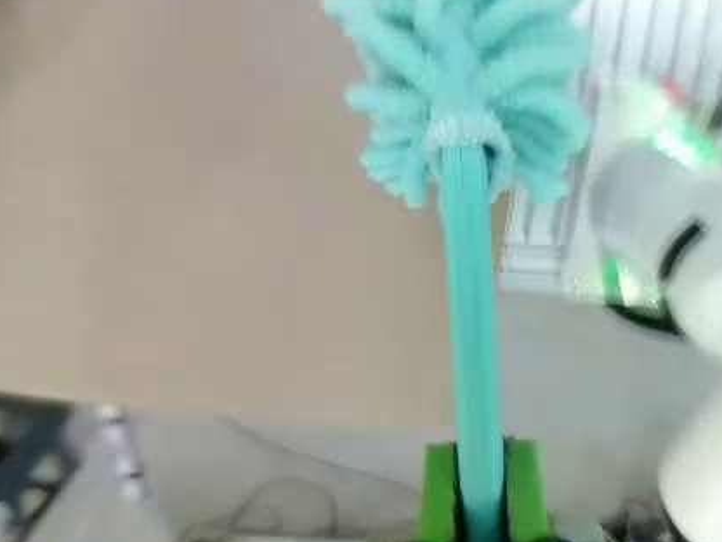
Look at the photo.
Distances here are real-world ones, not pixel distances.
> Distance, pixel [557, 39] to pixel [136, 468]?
197.6 cm
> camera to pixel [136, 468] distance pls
182.7 cm
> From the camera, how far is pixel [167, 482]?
185.3 cm
